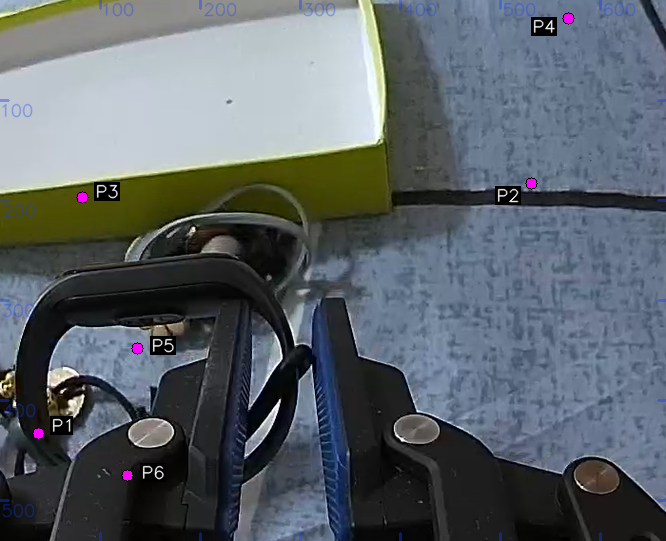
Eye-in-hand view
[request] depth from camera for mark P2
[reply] 19.7 centimetres
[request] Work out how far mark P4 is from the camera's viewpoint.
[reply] 24.9 centimetres
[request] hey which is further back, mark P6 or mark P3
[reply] mark P3
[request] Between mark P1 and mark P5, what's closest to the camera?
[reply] mark P1
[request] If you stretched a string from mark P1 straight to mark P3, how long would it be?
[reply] 9.2 centimetres
